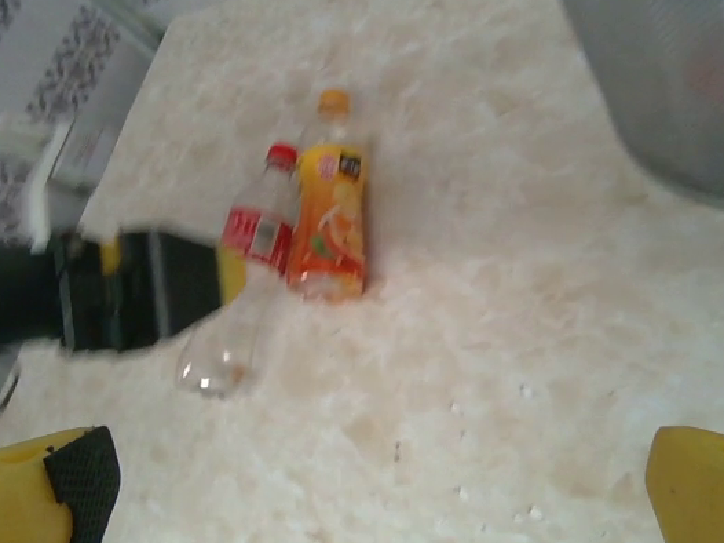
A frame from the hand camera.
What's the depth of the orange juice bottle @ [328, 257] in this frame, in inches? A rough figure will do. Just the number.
16
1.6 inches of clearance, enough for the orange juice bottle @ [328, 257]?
no
